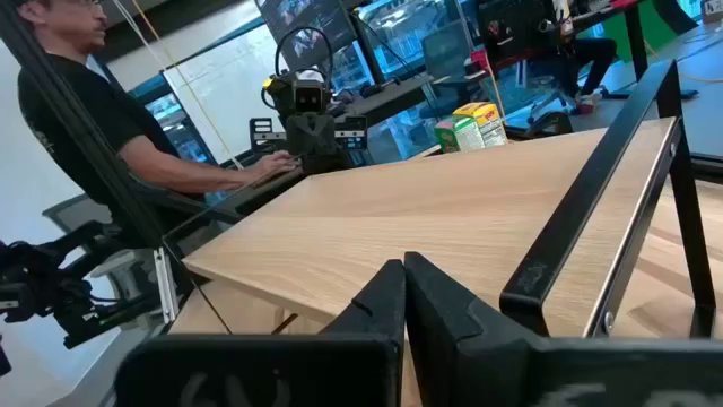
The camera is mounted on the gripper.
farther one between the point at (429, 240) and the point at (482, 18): point at (482, 18)
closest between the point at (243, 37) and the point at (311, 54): point at (311, 54)
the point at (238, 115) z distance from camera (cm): 332
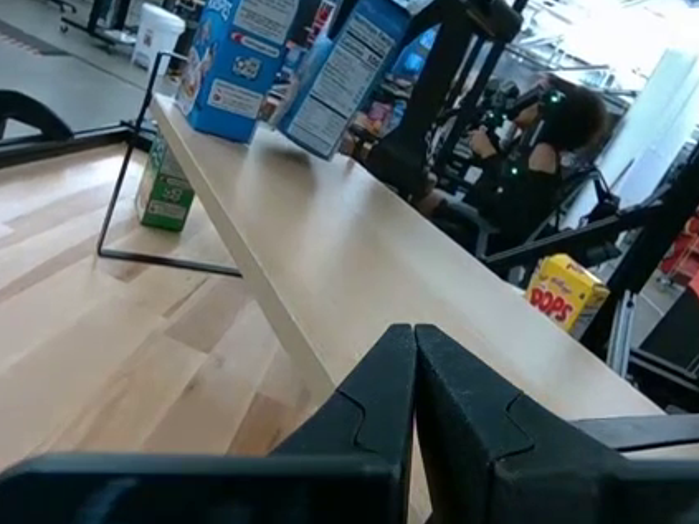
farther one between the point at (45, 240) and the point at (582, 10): point at (582, 10)
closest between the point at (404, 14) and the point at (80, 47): point at (404, 14)
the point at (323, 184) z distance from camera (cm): 39
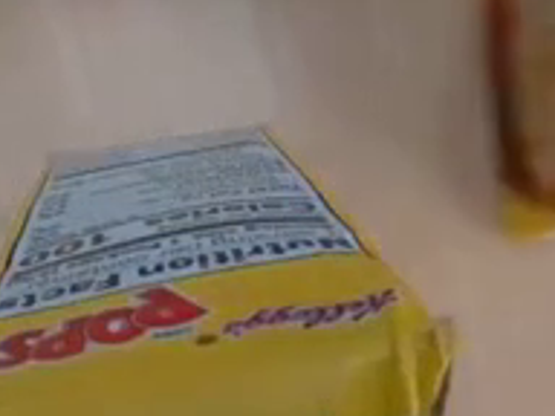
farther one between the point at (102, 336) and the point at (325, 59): point at (325, 59)
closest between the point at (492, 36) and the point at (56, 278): point at (56, 278)
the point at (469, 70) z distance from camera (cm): 24
